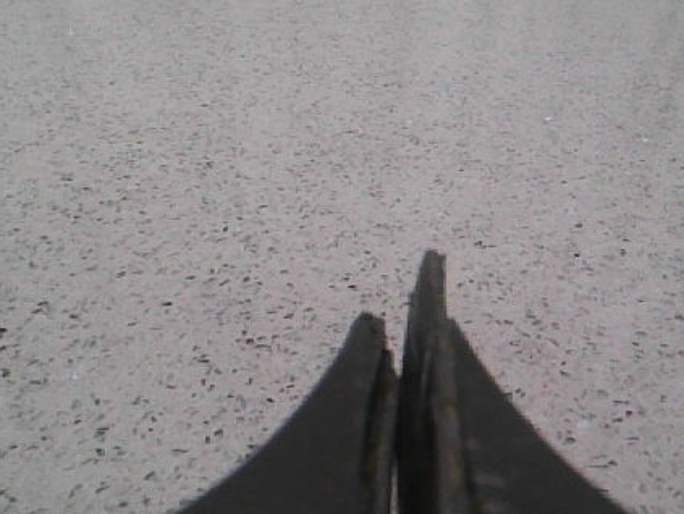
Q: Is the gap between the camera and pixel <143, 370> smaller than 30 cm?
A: Yes.
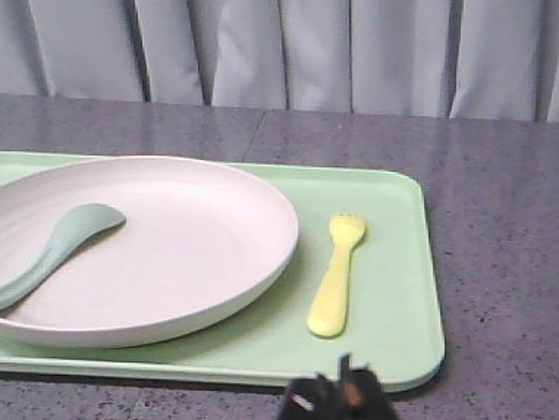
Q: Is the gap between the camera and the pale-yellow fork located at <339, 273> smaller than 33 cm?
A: No.
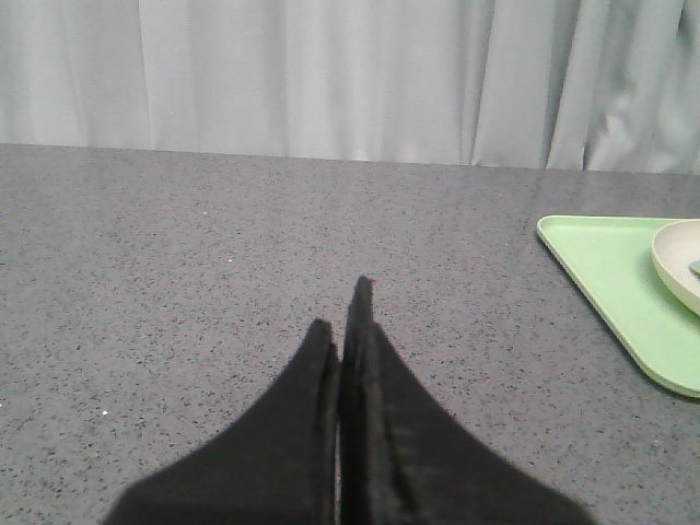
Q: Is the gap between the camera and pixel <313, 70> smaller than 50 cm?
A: No.
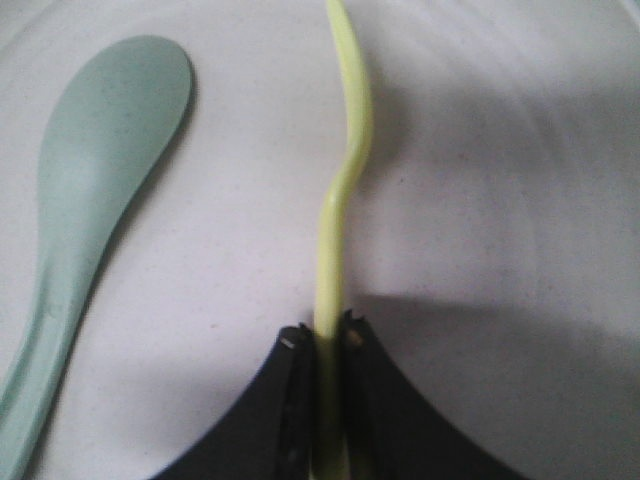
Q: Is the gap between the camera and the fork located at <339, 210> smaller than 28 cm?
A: Yes.
